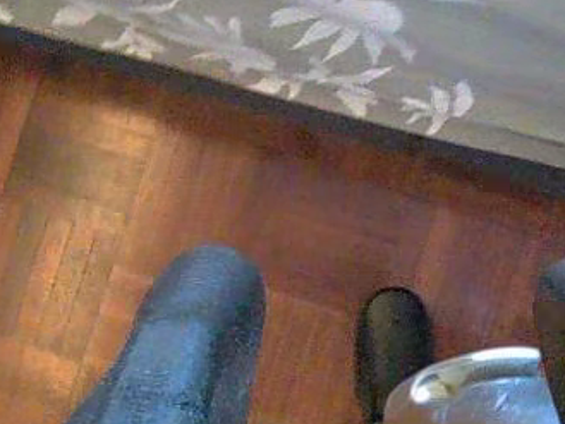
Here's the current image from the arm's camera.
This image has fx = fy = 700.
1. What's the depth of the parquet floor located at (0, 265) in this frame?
27.6 in.
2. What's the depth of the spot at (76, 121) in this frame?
27.5 in.
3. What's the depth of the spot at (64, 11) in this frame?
16.9 in.
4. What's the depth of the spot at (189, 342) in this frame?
2.9 in.
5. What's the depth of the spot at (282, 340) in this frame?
26.2 in.
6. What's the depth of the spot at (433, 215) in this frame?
25.7 in.
